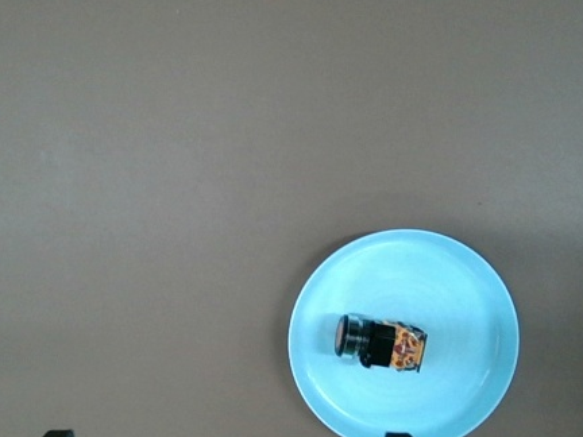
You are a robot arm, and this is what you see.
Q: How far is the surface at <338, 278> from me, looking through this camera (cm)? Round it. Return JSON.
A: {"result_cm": 43}
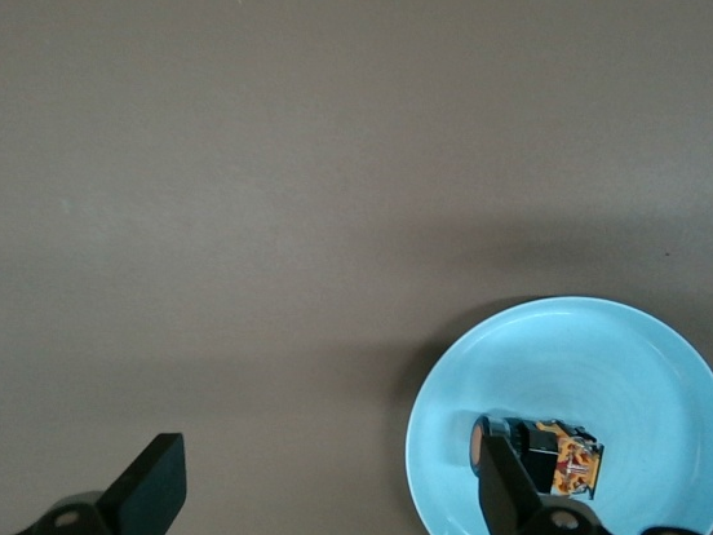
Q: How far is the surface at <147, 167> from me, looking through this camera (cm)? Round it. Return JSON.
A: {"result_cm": 31}
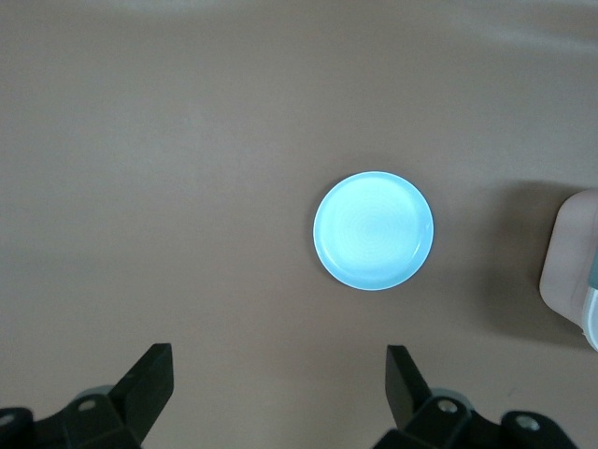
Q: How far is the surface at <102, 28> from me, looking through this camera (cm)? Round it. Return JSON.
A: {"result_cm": 55}
